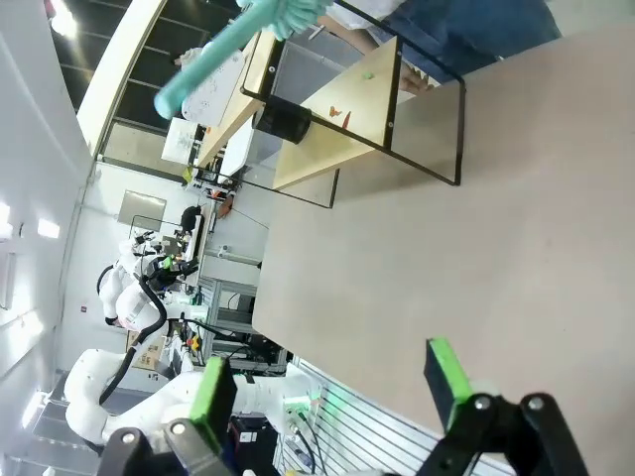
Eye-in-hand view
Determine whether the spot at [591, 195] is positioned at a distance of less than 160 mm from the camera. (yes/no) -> no
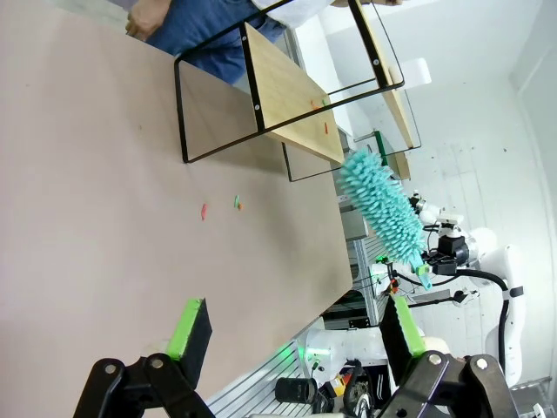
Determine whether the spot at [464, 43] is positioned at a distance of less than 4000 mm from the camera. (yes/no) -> yes
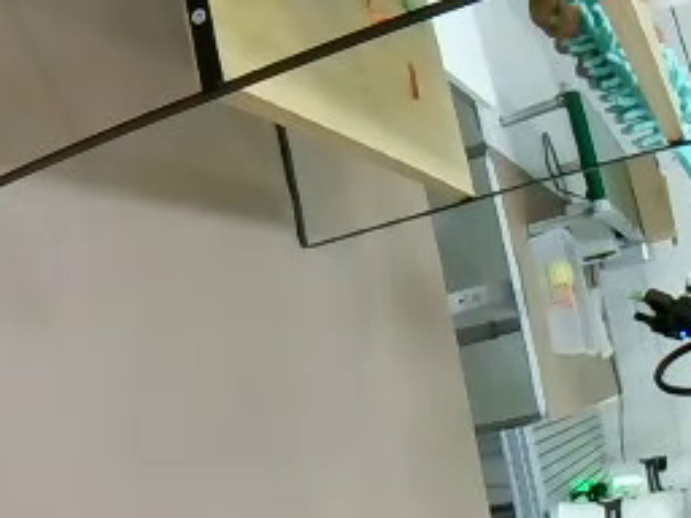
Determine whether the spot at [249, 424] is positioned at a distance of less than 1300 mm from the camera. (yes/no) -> yes
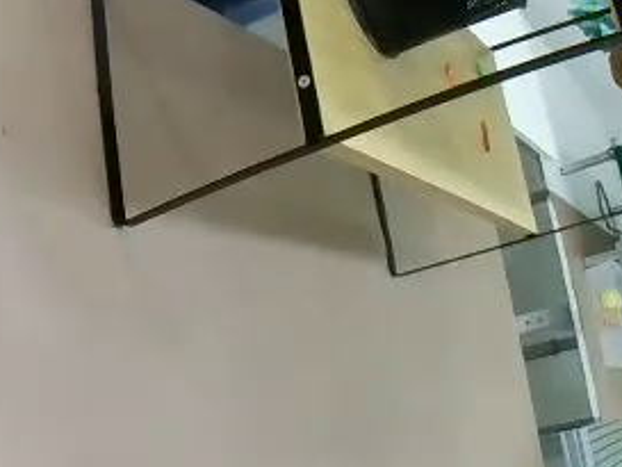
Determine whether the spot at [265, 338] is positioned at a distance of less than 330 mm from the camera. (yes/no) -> no
